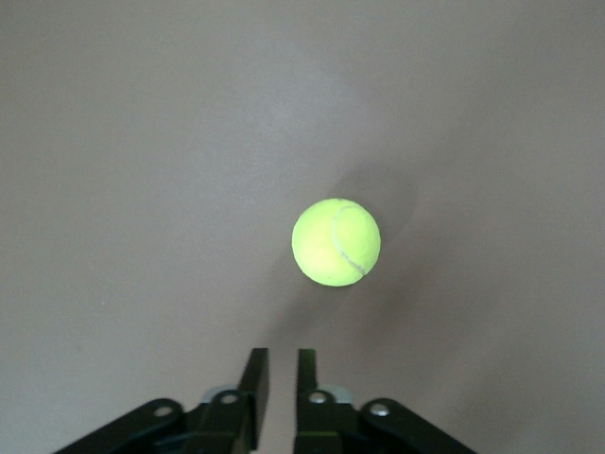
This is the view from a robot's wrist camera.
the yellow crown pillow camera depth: Not in frame
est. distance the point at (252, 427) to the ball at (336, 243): 142 mm
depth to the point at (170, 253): 310 mm
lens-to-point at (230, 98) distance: 299 mm
